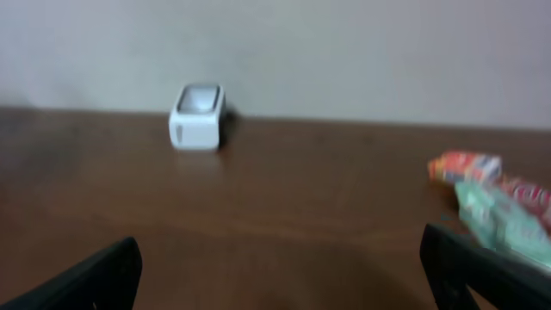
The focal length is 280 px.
In camera coordinates, pixel (398, 38) has a depth of 500 millimetres.
Of pixel (392, 23) and pixel (393, 225), the lower depth value goes to pixel (393, 225).
Measured from the camera, pixel (479, 160) is 369 millimetres away.
The real-world distance between pixel (143, 273) and pixel (392, 23) is approximately 533 millimetres.
Seen from the camera, pixel (338, 292) lies at a depth of 262 millimetres.
Pixel (337, 249) appears at a camera distance of 306 millimetres.
A straight line from pixel (393, 225) to pixel (338, 292) would be 120 millimetres long.
